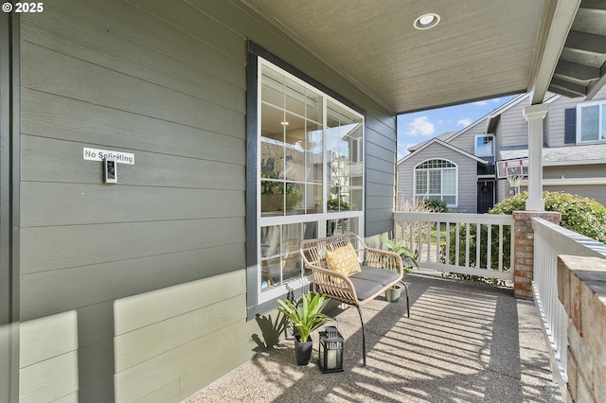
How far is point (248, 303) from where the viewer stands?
2.26 metres

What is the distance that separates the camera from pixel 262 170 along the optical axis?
2438 mm

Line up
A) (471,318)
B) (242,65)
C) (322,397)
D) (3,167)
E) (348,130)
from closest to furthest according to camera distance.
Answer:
(3,167), (322,397), (242,65), (471,318), (348,130)

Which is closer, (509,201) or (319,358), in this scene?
(319,358)

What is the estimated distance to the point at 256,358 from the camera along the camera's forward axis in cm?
229

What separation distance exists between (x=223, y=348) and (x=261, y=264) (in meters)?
0.69

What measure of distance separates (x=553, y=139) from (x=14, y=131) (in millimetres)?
11861

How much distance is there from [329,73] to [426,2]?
1.27 meters

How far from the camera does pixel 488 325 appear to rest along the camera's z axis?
2.88 meters

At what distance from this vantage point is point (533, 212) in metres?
3.63

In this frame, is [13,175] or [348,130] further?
[348,130]

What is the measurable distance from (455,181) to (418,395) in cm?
1234

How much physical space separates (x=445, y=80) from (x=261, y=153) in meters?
2.84

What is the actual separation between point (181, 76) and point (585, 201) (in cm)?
520

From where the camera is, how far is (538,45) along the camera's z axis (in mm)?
2832

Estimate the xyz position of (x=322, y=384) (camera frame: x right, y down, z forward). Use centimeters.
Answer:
(13, 126, 198)

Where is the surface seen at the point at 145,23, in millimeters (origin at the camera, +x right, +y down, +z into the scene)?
(-906, -1026, 1652)

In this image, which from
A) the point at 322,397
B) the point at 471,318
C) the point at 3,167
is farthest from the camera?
the point at 471,318

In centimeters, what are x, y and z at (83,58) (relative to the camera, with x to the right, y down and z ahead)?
(-108, -71, 142)

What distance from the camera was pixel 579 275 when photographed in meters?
0.46

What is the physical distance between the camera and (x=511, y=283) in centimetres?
442

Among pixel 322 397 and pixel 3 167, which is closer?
pixel 3 167

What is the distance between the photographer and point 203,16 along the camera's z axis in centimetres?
195
